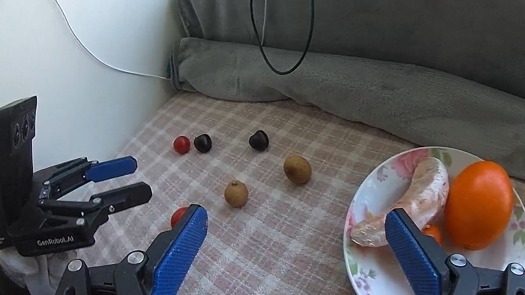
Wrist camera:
[INFO] grip width for the small brown fruit @ [297, 169] (cm): 3.2
[INFO] camera proximity the small red tomato @ [180, 144] vs the grey blanket @ [423, 105]: grey blanket
[INFO] the small brown fruit @ [297, 169]/the flowered plate farther from lens: small brown fruit
